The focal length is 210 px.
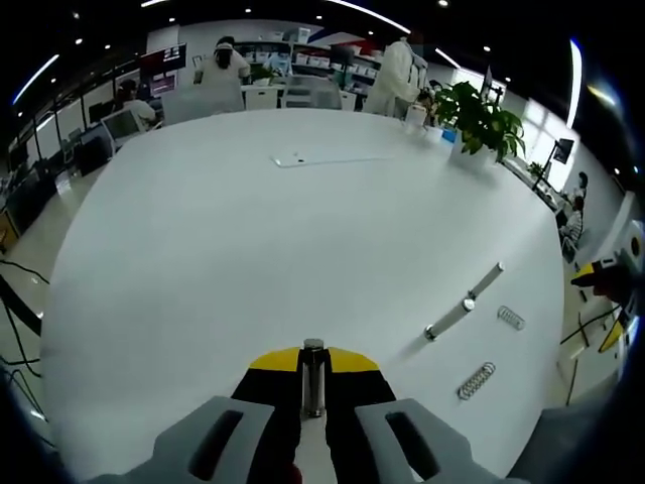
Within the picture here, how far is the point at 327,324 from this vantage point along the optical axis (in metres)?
0.17

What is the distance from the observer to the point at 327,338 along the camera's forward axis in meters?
0.17

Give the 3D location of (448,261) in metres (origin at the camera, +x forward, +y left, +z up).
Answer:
(0.247, -0.177, -0.014)

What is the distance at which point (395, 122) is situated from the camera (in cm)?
94.8

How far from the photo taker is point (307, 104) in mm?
2125

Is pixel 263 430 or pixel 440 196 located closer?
pixel 263 430

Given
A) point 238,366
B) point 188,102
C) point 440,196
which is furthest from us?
point 188,102

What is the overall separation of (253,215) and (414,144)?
2.245ft

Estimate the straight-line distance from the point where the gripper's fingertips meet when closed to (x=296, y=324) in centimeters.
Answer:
5.9

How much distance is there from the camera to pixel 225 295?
17.8 centimetres

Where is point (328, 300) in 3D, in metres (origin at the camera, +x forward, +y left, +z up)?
(0.190, -0.010, -0.045)

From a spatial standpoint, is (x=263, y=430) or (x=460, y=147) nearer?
(x=263, y=430)

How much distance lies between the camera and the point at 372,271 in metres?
0.22

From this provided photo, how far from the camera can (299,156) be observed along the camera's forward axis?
39.7cm

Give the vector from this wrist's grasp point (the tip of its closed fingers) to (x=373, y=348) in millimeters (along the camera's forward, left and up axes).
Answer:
(46, -44, -23)

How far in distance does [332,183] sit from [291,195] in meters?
0.08

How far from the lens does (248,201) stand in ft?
0.91

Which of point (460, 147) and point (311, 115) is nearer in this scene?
point (460, 147)

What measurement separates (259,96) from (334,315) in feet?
9.31

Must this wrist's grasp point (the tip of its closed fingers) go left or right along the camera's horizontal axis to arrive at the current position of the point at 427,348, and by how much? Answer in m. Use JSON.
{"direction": "right", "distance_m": 0.099}

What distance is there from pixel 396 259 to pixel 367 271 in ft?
0.15

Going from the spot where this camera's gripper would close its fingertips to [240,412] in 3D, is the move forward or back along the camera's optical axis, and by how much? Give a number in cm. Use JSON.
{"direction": "back", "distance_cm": 6.7}

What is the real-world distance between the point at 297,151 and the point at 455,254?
358 millimetres

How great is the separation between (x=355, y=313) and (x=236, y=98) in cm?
121.8

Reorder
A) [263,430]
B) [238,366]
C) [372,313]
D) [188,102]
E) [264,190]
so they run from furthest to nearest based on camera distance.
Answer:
[188,102], [264,190], [372,313], [238,366], [263,430]

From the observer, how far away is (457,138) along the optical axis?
56.4 centimetres

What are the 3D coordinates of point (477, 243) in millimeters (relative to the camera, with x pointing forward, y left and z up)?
(288, -272, 13)
